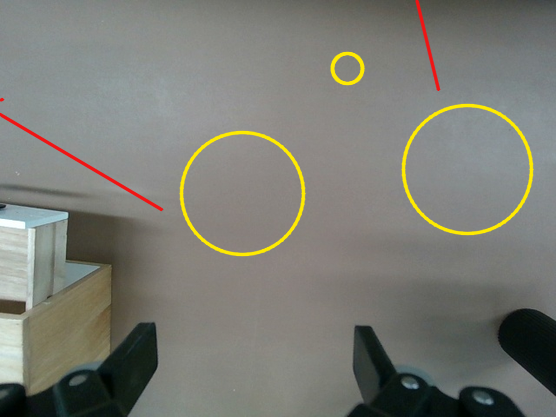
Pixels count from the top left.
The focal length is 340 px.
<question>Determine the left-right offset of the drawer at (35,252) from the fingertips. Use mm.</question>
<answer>Left by 295 mm</answer>
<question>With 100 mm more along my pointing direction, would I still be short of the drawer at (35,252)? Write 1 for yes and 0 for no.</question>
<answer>1</answer>
